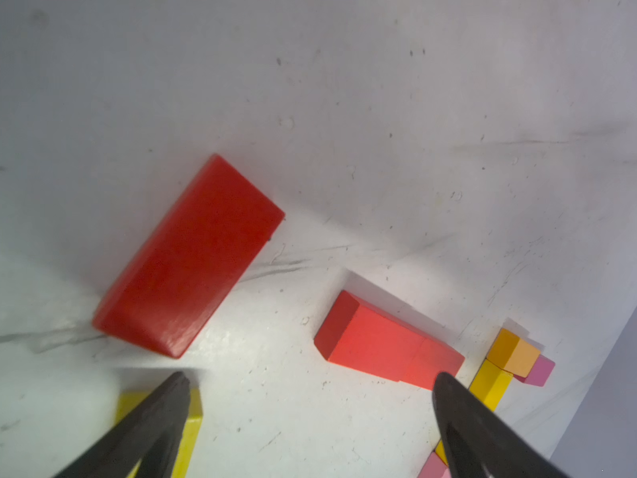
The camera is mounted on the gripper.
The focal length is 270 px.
Input: From this vantage point, how far off is the loose red block seen at (191, 257), in millimetres?
Output: It's roughly 84 mm from the lens.
Input: Check: point (422, 83) nearer than 200 mm to camera? Yes or no?
Output: Yes.
Input: Point (422, 83) is how far from the loose red block seen at (191, 257), in millimetres?
Output: They're about 121 mm apart.
Input: Need depth of point (432, 179) from the camera. Answer in millimetres.
Output: Close to 145 mm.
Input: Find which of point (451, 391) and point (446, 357) lies farther from the camera.
Output: That's point (446, 357).
Input: does point (6, 250) sit further than 50 mm away from the lens
Yes or no?
Output: Yes.
Input: Estimate how far from the lens point (10, 448) is. Answer in millimetres.
Output: Close to 88 mm.
Input: Please tell me the depth of point (347, 37) as seen from the camera. Answer in millimetres.
Output: 101 mm or so.
